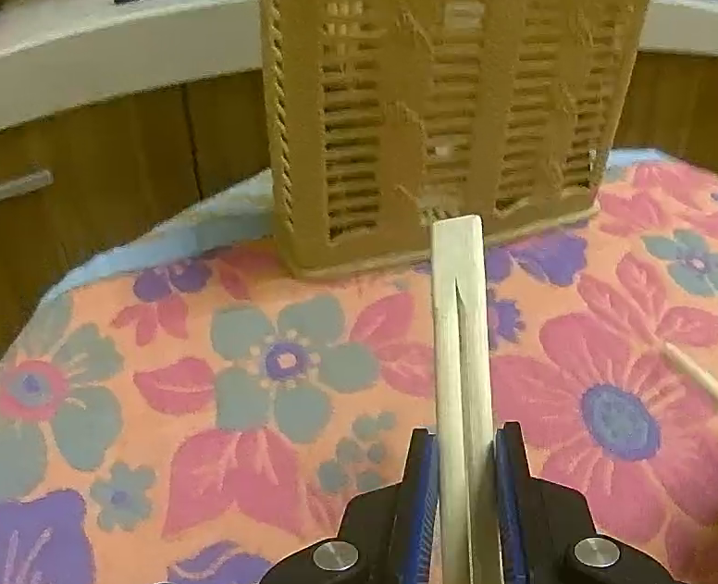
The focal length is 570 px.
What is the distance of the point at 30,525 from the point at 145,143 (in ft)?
0.91

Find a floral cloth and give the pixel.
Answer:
[285,360]

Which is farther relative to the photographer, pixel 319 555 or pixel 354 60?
pixel 354 60

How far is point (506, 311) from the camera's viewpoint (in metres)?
0.25

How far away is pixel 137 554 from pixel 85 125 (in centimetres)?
29.2

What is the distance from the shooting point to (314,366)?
0.23 m

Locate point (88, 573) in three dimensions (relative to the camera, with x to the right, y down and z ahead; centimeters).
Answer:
(-9.4, 9.0, 15.7)

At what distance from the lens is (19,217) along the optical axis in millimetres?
369

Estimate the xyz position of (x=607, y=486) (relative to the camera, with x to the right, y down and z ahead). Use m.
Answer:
(0.085, 0.069, 0.177)

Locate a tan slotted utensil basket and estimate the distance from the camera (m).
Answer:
(451, 101), 0.233 m

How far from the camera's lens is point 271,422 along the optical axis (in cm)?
20.6

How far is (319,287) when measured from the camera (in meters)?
0.27

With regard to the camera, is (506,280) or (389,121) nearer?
(389,121)

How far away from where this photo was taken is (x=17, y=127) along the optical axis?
328mm

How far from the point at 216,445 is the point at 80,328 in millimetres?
101

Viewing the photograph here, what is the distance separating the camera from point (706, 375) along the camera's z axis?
8.29 inches

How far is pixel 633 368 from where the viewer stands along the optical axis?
219 mm

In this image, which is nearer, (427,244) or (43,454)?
(43,454)

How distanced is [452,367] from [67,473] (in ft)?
0.50
